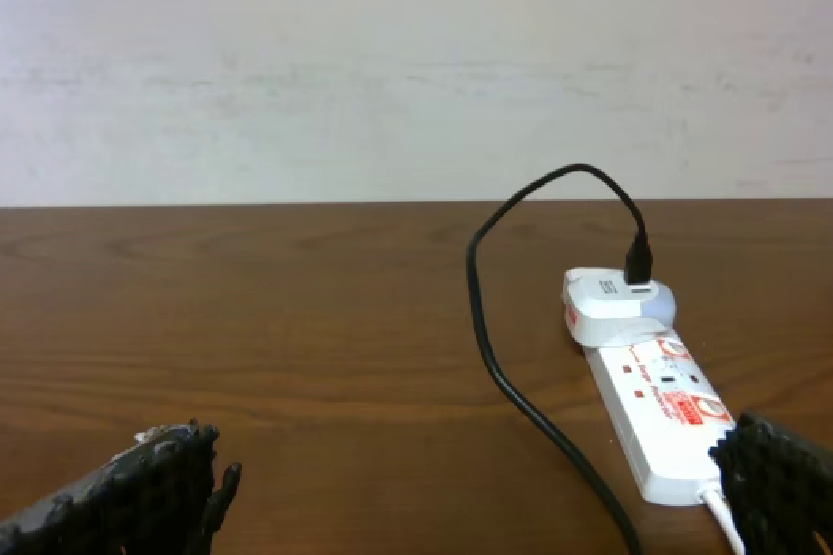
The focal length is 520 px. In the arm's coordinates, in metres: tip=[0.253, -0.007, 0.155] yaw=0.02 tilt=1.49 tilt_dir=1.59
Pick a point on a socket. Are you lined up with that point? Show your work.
Socket: at (659, 419)
Where the gripper would land, going straight down: below the picture
Gap right in the picture: about 0.112 m
Gap up in the picture: about 0.146 m
Picture right, in the arm's axes = (cos(yaw), sin(yaw)) = (cos(0.02), sin(0.02)) = (1.000, 0.020)
Picture up, in the arm's axes = (-sin(yaw), cos(yaw)) = (-0.020, 1.000)
Move = gap right * picture right + gap up * picture up = 0.112 * (1.000, 0.020) + 0.146 * (-0.020, 1.000) = (0.109, 0.148) m
Target = tip + move = (0.253, -0.007) + (0.109, 0.148) = (0.362, 0.141) m
Distance to move = sqrt(0.109^2 + 0.148^2) = 0.184 m
Lined up (within 0.02 m)? 0.184 >= 0.02, so no
